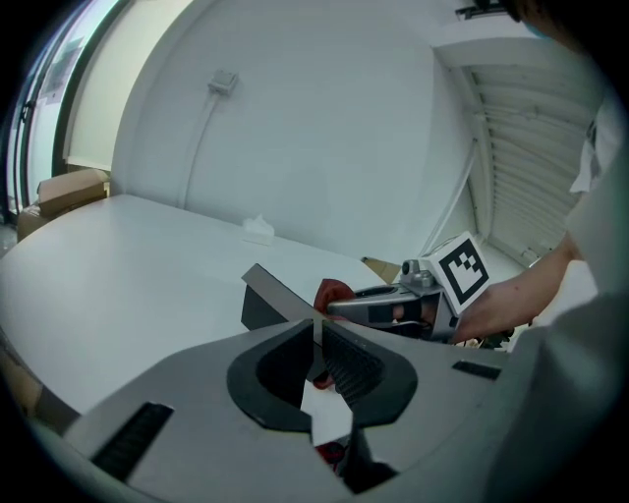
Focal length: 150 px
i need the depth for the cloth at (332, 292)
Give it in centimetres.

The cloth at (332, 292) appears at a camera distance of 18.3 cm.

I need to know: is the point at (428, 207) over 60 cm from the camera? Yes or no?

yes

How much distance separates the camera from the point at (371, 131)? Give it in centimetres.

The point at (371, 131) has a depth from the camera of 58.2 cm.

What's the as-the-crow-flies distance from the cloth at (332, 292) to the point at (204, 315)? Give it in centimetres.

Measured point to point, the cloth at (332, 292) and the point at (204, 315) are 20.4 cm apart.

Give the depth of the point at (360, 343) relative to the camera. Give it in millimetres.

In this image, the depth of the point at (360, 343) is roughly 73 mm.

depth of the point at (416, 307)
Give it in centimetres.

The camera sees the point at (416, 307) at a depth of 13.4 cm.

